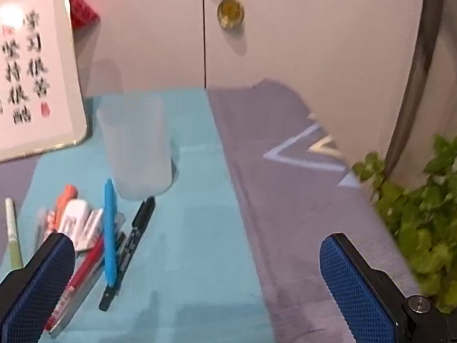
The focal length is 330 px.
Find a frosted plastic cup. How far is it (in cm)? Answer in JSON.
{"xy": [140, 161], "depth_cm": 32.8}
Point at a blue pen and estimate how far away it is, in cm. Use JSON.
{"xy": [110, 209], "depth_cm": 32.0}
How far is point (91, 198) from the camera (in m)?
0.36
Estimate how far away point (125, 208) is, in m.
0.35
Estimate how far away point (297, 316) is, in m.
0.23
